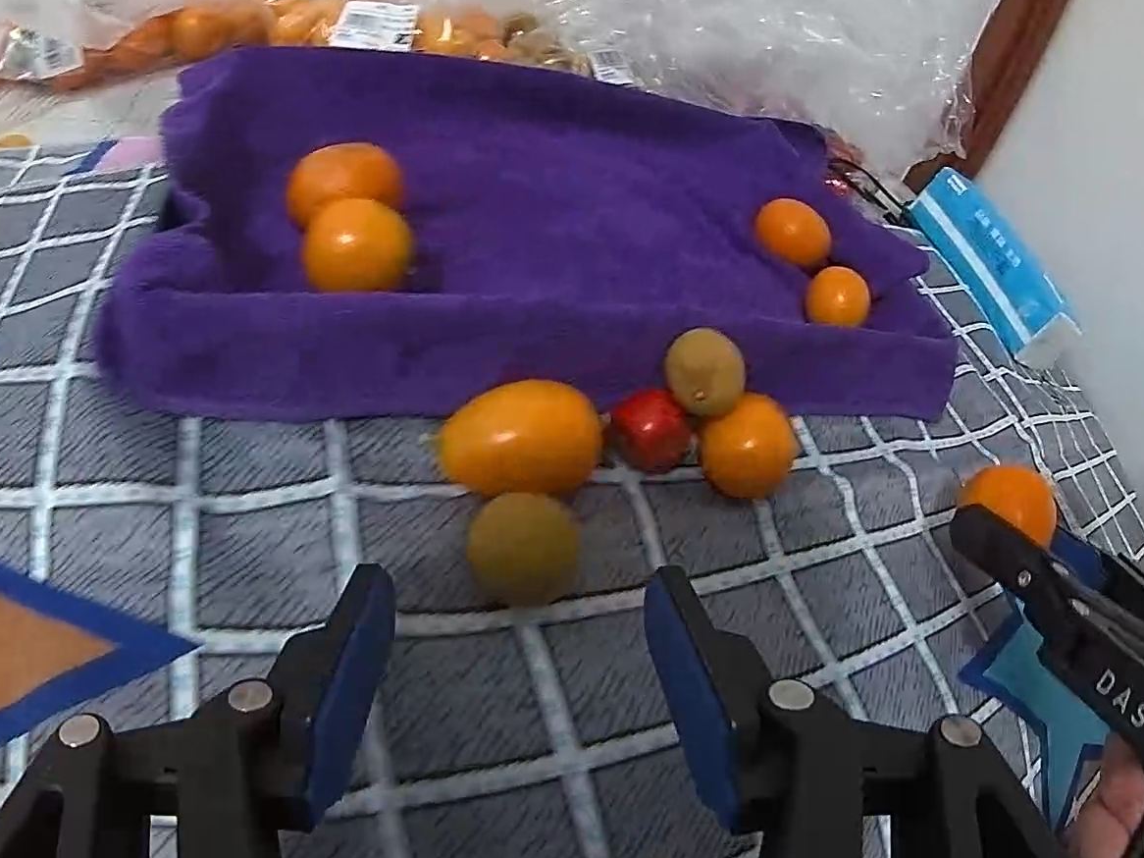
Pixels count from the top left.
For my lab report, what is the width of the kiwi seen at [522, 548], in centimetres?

2.6 centimetres.

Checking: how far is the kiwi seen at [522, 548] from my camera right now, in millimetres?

132 millimetres.

